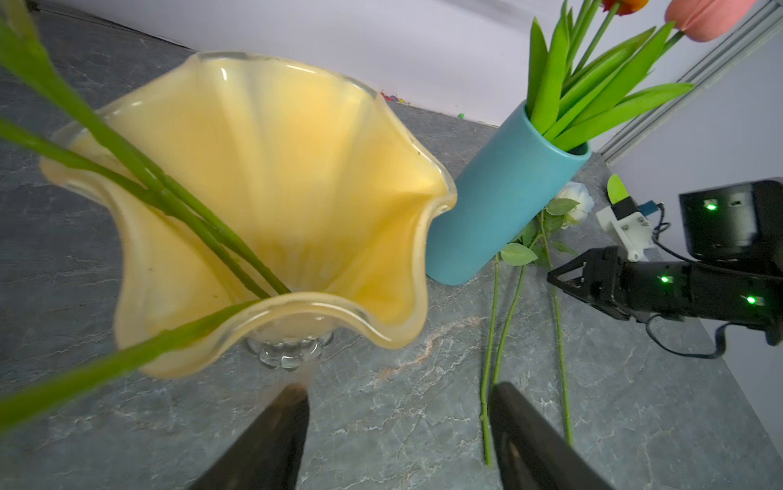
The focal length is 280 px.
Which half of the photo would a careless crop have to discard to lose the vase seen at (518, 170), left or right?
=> right
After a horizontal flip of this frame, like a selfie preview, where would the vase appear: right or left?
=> left
